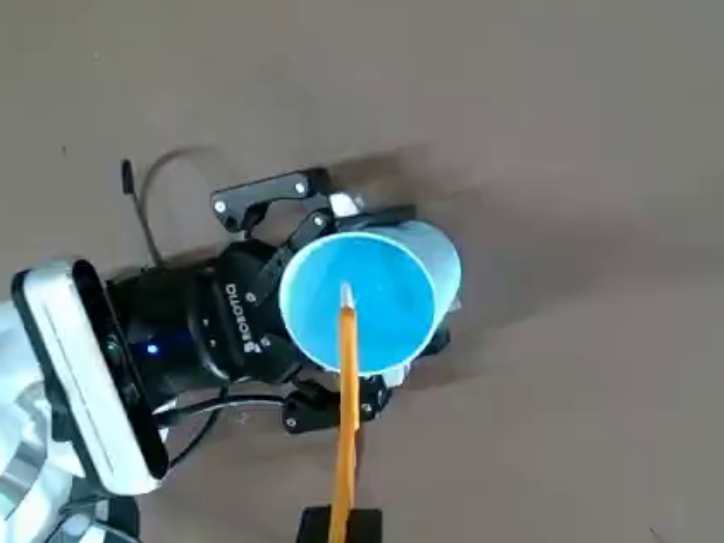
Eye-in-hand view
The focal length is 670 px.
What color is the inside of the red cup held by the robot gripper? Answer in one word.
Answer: Blue
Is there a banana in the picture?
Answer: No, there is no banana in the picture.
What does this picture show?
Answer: A black robotic gripper on an arm holds a light blue cup above a plain brownish surface, with a long orange object with a pale tip reaching over the cup from the bottom of the view.
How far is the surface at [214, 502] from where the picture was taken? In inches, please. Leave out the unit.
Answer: 19.3
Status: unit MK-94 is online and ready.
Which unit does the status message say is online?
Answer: The status message says unit MK-94 is online.
